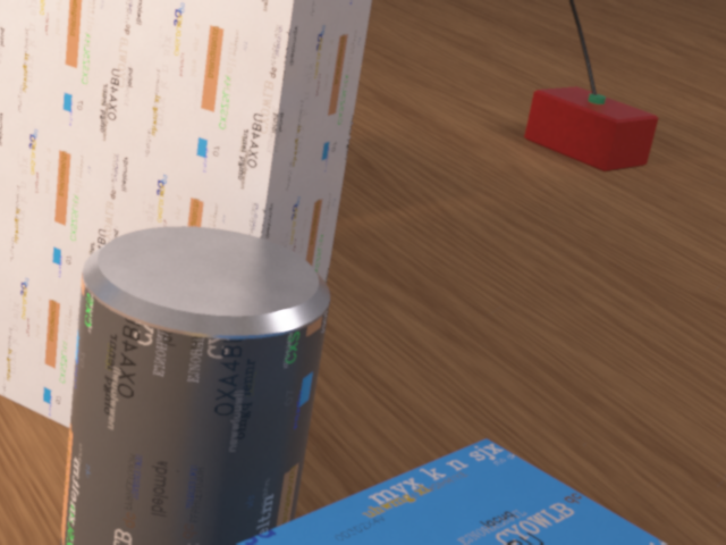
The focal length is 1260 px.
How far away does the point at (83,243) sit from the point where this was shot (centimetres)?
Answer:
45.6 centimeters
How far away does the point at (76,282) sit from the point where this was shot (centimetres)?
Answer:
46.3 centimeters
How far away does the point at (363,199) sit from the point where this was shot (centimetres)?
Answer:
79.5 centimeters
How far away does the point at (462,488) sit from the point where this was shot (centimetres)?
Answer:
36.4 centimeters
